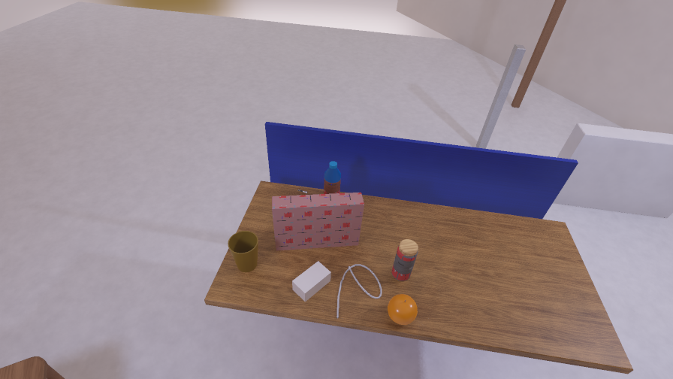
3D distance between the spot at (414, 244) and the jar at (405, 259) (m) = 0.055
the cup at (244, 245) depth estimate (m) = 1.136
depth reading for the bottle at (332, 179) (m) = 1.308
nearer item, the spot at (276, 214) vs the spot at (29, 236) = spot at (276, 214)
deeper of the spot at (383, 216) and the jar at (405, 259) = spot at (383, 216)
the box at (317, 220) to the cup at (244, 245) dist (m) = 0.250
